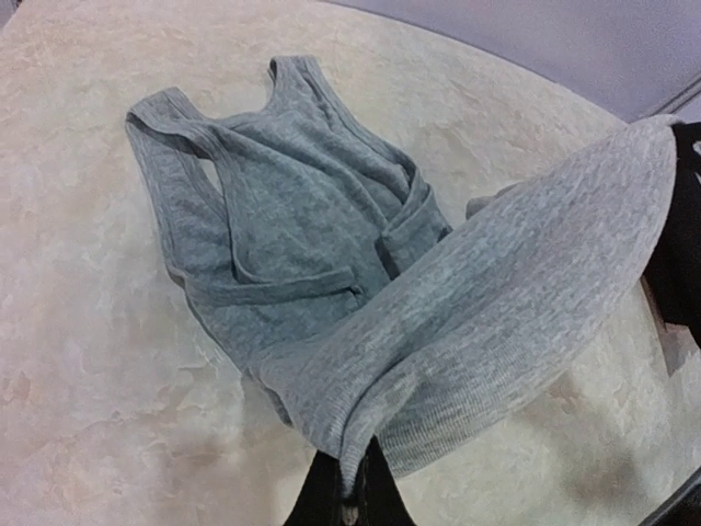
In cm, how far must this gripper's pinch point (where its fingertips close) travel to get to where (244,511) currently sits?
17.9

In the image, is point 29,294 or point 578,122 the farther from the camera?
point 578,122

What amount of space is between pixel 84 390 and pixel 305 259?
0.620 ft

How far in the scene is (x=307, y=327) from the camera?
0.259 meters

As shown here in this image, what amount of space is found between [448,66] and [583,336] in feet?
1.423

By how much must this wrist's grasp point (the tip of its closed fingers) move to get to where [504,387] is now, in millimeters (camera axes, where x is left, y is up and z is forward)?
(-45, 15, 5)

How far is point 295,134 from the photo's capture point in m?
0.309

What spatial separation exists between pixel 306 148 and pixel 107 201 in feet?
0.555

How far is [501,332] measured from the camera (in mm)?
102

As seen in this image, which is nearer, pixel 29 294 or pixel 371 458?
pixel 371 458

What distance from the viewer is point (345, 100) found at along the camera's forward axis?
35.5 centimetres

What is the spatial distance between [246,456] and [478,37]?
0.610 m

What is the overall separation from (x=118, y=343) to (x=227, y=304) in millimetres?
84

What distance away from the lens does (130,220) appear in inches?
9.79

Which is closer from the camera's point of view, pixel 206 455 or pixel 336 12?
pixel 206 455

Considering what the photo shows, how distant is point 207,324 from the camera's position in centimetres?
23.6

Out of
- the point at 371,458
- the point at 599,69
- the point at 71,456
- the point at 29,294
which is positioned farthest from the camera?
the point at 599,69

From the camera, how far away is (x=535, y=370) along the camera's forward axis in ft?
0.332

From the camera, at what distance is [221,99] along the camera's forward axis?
31.0cm

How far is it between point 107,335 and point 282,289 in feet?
0.426

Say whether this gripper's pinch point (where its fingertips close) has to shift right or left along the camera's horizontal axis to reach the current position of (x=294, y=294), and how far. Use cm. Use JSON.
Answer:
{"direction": "left", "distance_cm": 3.9}

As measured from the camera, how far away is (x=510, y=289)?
10.8cm

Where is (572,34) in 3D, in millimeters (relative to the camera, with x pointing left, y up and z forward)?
(-363, 360, 454)

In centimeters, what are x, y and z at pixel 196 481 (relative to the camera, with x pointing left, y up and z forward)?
(10.1, -14.9, 20.4)

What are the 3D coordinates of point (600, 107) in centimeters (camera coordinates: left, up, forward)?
(-50.3, 29.7, 58.4)

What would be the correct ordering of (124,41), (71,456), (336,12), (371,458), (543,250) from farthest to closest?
(336,12)
(124,41)
(71,456)
(543,250)
(371,458)

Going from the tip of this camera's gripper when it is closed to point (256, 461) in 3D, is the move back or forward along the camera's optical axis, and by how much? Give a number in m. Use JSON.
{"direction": "forward", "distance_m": 0.129}
